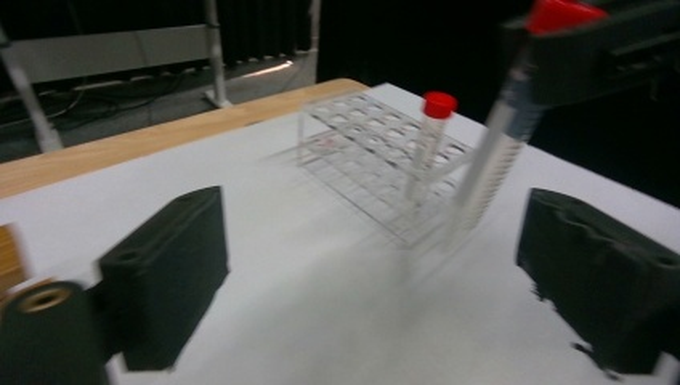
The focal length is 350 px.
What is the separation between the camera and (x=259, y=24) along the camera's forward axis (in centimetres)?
220.3

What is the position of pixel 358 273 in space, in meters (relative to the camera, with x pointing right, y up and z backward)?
(0.014, -0.063, -0.272)

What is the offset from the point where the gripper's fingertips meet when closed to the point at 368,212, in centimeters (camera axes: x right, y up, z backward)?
(1.7, -1.1, -21.5)

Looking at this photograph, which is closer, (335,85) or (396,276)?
(396,276)

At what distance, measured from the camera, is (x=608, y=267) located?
66 mm

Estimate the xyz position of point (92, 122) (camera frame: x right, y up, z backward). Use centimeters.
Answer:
(-111.6, 31.7, -155.5)

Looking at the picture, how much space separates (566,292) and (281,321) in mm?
191

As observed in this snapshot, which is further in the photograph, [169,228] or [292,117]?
[292,117]

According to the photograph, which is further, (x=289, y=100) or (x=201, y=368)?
(x=289, y=100)

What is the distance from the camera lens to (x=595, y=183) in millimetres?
413

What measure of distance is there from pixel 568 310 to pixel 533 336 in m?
0.20

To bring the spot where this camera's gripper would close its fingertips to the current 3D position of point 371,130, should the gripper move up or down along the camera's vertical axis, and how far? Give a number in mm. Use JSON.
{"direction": "up", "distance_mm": 64}

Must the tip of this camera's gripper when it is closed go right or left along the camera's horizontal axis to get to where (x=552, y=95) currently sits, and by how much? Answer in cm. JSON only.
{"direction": "right", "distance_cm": 5.9}

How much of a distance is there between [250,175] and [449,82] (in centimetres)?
93.9

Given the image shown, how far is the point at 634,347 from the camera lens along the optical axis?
6.3 centimetres

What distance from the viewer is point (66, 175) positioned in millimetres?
358

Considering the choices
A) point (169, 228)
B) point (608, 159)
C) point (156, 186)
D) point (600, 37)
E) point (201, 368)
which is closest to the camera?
point (169, 228)

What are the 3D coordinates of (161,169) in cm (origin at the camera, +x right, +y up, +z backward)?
(-18.1, 2.4, -35.0)

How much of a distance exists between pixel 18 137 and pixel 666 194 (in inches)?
84.19

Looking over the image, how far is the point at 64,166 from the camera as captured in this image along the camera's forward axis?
1.213 ft

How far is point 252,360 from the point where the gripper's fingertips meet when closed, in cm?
14.9

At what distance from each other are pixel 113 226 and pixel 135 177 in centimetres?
7.0

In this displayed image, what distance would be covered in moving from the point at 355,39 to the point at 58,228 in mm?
1339

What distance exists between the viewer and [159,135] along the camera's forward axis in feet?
1.43

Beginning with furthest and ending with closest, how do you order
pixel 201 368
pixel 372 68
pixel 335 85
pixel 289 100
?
pixel 372 68
pixel 335 85
pixel 289 100
pixel 201 368

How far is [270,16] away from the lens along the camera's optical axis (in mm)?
2224

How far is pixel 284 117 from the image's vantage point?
46.6 centimetres
